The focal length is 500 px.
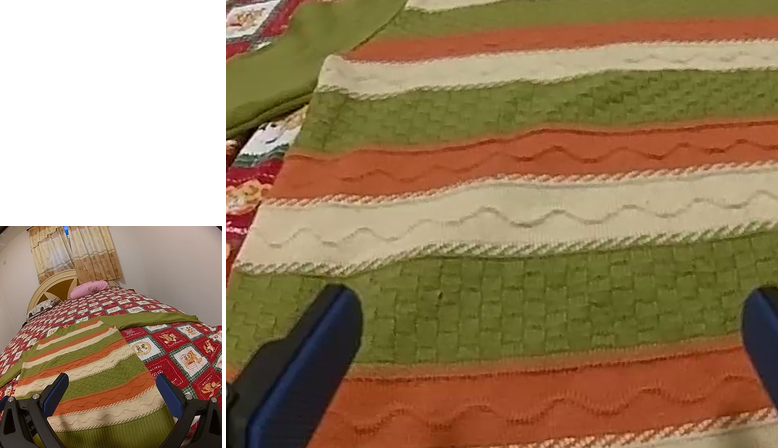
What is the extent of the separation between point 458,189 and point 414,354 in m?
0.079

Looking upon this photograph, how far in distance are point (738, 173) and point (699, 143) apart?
2.6 centimetres

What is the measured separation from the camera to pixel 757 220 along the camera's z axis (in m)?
0.190

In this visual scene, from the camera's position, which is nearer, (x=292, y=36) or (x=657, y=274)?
(x=657, y=274)

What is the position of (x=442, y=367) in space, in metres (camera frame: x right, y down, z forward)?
(-0.022, 0.053, 0.177)

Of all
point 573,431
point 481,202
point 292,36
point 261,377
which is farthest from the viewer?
point 292,36

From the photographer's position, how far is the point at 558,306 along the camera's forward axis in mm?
184

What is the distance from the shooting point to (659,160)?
0.219 metres

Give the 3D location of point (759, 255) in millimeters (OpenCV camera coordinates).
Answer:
(101, 15, 179)

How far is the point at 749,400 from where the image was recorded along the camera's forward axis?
148mm

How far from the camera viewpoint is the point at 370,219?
0.223 meters

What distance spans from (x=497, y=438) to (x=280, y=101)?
0.842ft

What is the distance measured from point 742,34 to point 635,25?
73mm

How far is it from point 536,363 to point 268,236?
0.142 metres

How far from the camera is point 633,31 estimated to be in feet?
0.985

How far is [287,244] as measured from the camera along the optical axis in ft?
0.725

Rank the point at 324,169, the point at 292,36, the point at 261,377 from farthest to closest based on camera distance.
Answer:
the point at 292,36 → the point at 324,169 → the point at 261,377

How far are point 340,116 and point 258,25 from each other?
264 mm

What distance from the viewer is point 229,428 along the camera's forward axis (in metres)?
0.072

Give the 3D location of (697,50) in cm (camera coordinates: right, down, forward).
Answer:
(12.0, -10.5, 27.5)

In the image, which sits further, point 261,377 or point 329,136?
point 329,136

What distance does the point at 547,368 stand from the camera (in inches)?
6.71

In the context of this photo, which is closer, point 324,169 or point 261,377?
point 261,377
